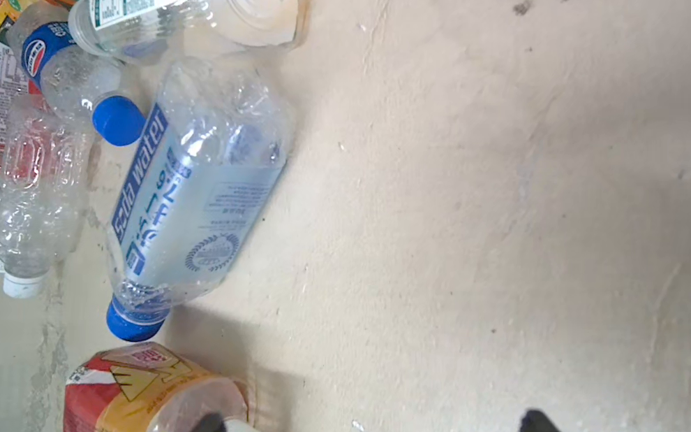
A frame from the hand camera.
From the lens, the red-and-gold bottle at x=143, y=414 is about 8.9 inches away.
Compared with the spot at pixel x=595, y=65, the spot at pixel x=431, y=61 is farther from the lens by 1.7 inches.
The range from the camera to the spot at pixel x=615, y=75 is 5.6 inches.
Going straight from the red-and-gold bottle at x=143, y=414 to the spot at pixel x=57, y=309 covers 11.6 inches.
